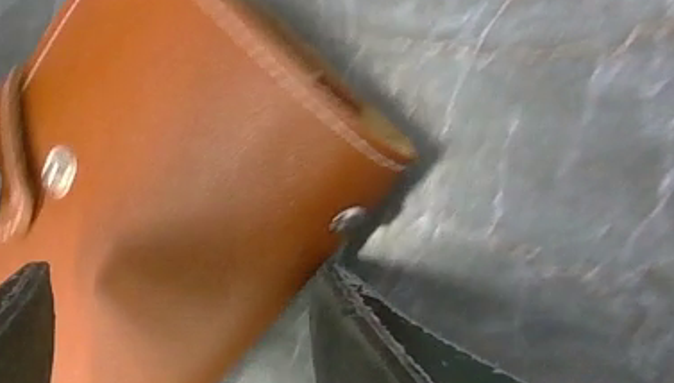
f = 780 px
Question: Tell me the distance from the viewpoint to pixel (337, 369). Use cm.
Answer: 12.6 cm

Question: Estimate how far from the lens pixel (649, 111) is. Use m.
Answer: 0.134 m

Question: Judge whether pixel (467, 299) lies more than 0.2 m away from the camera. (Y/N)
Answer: N

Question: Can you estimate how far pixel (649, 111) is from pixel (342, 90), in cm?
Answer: 5.1 cm

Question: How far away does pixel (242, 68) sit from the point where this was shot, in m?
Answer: 0.143 m

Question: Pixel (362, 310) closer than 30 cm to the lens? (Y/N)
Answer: Y

